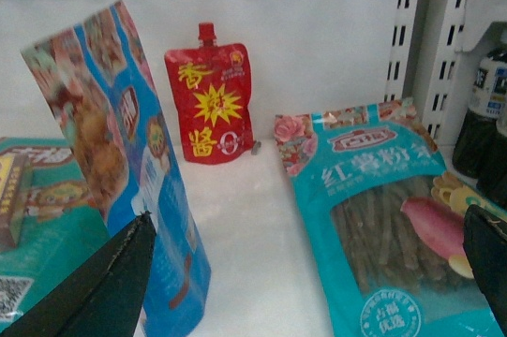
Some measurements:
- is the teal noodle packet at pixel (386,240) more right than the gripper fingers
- Yes
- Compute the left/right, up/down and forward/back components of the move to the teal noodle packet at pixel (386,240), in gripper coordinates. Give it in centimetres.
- 9 centimetres right; 16 centimetres down; 16 centimetres forward
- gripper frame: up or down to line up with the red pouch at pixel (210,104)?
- Down
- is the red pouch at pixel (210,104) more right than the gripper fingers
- No
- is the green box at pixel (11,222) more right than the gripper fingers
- No
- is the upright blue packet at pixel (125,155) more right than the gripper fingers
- No
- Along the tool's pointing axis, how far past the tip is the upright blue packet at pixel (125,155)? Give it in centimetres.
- Around 10 centimetres
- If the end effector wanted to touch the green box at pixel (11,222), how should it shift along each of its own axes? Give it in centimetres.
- 22 centimetres left; 14 centimetres down; 15 centimetres forward
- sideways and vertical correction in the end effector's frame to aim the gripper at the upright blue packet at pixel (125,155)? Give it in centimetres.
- 9 centimetres left; 4 centimetres down
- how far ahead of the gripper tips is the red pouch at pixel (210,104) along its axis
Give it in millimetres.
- Around 352 millimetres
